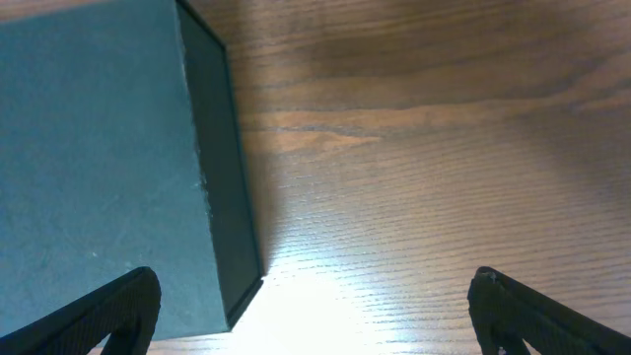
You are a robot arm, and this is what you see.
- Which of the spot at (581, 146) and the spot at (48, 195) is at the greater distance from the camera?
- the spot at (581, 146)
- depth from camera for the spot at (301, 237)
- 9.6 inches
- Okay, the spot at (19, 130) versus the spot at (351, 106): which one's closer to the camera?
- the spot at (19, 130)
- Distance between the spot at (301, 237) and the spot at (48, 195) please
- 6.1 inches
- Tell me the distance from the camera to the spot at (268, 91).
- 9.6 inches
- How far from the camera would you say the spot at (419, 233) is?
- 9.3 inches
